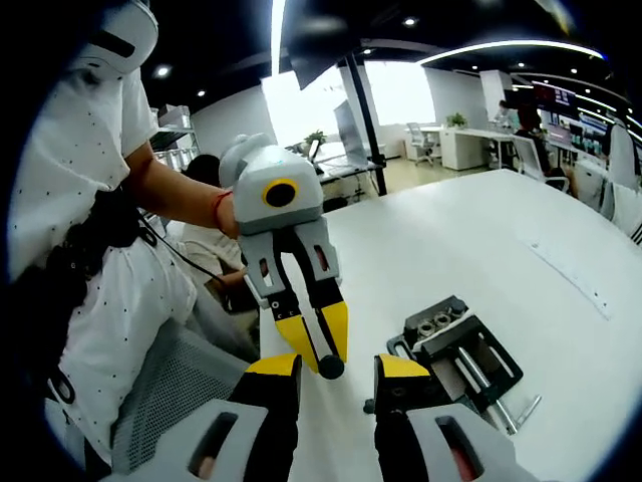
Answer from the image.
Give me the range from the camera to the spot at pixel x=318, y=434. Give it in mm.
About 181mm.
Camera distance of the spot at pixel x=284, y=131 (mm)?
About 3755mm.
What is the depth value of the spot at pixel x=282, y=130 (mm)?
About 3738mm.
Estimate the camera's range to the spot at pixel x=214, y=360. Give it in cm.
About 23.0cm.
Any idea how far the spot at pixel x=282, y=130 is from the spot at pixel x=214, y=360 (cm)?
About 448.8cm.
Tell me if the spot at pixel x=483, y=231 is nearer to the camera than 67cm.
Yes.
